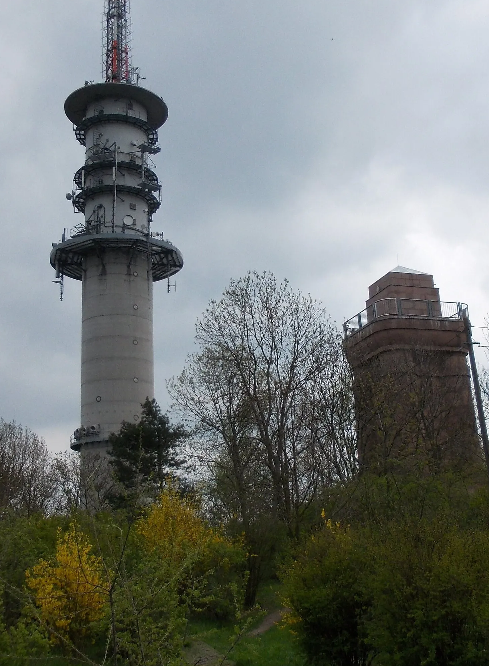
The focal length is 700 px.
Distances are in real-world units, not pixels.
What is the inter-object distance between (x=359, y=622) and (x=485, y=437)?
5.88 meters

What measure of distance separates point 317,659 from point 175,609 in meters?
7.12

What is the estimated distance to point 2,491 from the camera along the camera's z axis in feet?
75.9

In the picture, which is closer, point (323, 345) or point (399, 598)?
point (399, 598)

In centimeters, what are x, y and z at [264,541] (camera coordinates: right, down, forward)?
(67, 696, 2363)

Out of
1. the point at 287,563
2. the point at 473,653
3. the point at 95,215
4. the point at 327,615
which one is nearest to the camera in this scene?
the point at 473,653

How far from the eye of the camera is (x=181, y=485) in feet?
98.3

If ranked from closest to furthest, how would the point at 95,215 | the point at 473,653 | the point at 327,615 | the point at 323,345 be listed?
1. the point at 473,653
2. the point at 327,615
3. the point at 323,345
4. the point at 95,215

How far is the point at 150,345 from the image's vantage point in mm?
43994

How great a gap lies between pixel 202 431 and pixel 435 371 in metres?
11.9

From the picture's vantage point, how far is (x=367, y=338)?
1326 inches

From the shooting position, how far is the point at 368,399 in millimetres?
28347

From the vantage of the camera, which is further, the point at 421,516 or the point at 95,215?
the point at 95,215

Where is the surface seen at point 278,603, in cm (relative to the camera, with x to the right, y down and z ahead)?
(109, 870, 2280)

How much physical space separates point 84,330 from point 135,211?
8.85 metres

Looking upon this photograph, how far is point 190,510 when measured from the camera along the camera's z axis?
2208cm

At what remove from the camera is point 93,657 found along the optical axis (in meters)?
16.1

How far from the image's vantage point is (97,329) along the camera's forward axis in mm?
42843

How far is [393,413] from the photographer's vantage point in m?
28.2

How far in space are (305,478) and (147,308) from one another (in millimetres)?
20759

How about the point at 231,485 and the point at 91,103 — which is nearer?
the point at 231,485

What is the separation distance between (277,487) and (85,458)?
56.0 ft

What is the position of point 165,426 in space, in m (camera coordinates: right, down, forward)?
(-3.80, 4.46, 33.98)
